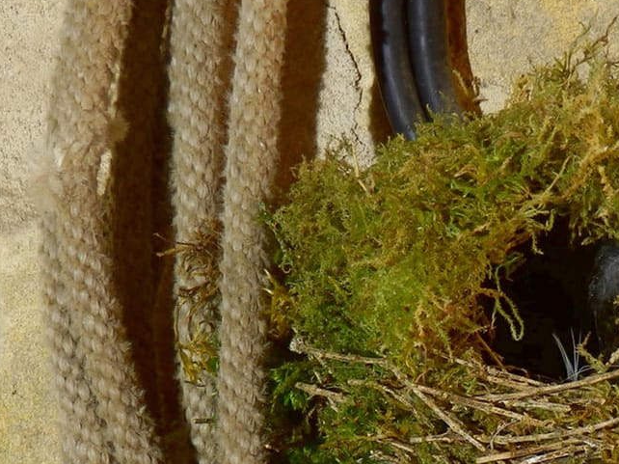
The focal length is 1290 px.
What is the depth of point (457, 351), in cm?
24.3
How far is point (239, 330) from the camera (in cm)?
25.6
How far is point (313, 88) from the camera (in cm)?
29.4
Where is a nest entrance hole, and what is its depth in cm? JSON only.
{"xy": [562, 305], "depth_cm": 28.2}
